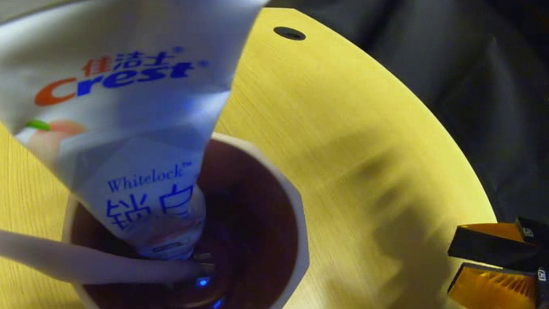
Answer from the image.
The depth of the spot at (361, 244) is 204 mm.
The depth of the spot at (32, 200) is 137 mm.
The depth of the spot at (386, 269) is 199 mm.
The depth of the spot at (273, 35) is 362 mm.
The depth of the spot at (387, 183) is 253 mm.
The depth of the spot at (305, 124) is 261 mm.
